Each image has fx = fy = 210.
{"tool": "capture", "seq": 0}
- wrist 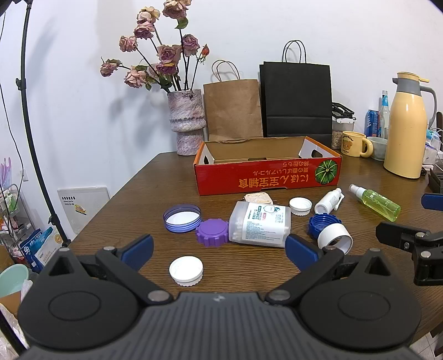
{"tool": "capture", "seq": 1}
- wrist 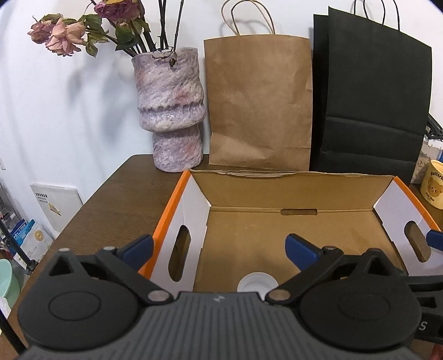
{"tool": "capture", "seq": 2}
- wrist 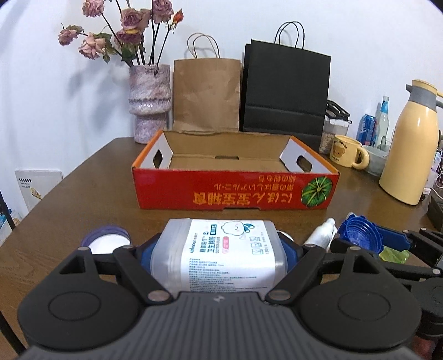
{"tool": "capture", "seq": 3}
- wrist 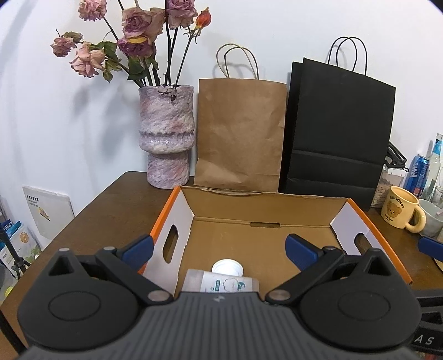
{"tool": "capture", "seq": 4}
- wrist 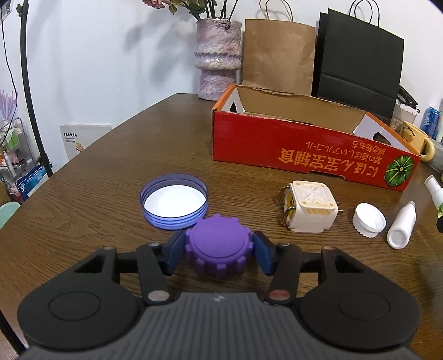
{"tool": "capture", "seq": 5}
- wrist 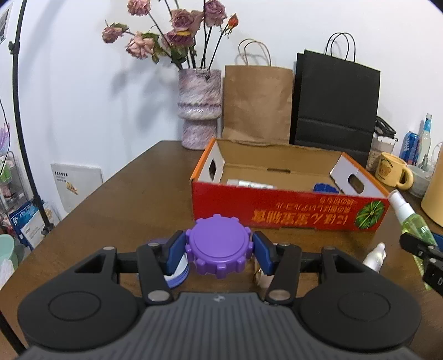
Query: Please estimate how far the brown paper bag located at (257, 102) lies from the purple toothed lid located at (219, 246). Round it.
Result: roughly 21 inches
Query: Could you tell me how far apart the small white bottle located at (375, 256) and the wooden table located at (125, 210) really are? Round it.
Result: roughly 15 inches
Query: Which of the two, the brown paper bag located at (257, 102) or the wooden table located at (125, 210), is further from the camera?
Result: the brown paper bag
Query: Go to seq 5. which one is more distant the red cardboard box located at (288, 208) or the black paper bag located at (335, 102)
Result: the black paper bag
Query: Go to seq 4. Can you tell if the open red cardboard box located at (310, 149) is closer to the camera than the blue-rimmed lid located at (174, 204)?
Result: no
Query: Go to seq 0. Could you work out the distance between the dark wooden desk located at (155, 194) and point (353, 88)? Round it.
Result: roughly 35 inches
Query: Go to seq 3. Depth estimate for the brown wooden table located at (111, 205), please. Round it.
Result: roughly 16 inches
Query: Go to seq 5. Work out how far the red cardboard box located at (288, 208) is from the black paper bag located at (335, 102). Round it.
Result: roughly 16 inches
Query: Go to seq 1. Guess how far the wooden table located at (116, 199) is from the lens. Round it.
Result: roughly 14 inches
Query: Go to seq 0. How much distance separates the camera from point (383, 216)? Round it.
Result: roughly 12 inches
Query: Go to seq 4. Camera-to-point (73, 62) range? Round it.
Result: roughly 25 inches
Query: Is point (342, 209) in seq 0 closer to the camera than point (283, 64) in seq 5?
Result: yes
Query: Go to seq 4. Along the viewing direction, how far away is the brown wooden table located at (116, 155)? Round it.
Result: roughly 11 inches
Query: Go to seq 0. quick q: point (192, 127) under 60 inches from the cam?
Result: yes
